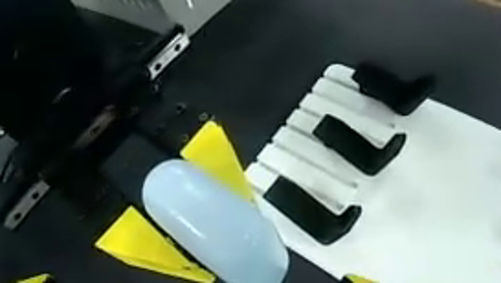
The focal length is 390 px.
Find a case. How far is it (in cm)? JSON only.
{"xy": [217, 230], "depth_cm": 11.1}
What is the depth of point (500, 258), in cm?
18.8
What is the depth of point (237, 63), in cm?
38.2
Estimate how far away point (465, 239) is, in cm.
20.5
